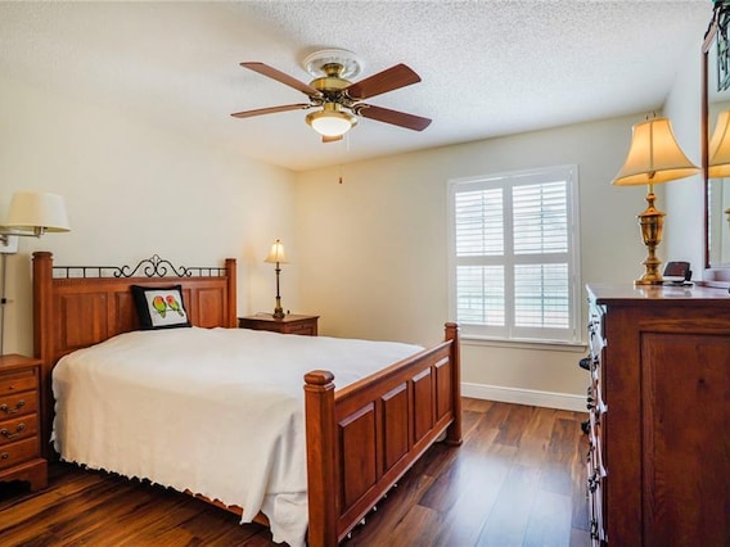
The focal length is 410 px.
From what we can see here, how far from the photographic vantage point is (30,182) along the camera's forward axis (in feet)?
9.03

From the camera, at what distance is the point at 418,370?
8.39 feet

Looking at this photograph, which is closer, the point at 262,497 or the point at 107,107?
the point at 262,497

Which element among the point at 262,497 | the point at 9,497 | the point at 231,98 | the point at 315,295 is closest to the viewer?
the point at 262,497

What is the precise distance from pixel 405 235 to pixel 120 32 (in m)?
3.02

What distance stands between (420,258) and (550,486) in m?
2.46

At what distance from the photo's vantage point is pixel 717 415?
1.06 m

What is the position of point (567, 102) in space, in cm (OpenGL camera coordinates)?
(154, 131, -319)

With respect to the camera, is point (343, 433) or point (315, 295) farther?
point (315, 295)

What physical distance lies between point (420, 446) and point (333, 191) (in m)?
3.20

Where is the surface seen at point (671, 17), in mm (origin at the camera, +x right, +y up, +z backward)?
(1543, 1292, -2124)

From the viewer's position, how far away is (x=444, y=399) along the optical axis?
2.95 m

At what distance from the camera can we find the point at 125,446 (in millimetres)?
2288

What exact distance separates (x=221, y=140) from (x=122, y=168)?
3.12 ft

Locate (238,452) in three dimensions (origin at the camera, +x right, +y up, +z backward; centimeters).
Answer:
(-58, -82, -188)

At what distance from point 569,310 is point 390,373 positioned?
2.25 m

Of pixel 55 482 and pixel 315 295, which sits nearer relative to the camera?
pixel 55 482

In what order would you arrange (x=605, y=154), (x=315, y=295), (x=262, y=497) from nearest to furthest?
1. (x=262, y=497)
2. (x=605, y=154)
3. (x=315, y=295)

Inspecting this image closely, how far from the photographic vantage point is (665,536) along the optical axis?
44.2 inches

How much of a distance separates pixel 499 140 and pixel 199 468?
143 inches

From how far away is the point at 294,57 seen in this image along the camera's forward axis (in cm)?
239

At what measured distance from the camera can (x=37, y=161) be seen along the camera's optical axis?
110 inches

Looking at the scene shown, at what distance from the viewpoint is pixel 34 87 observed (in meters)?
2.76
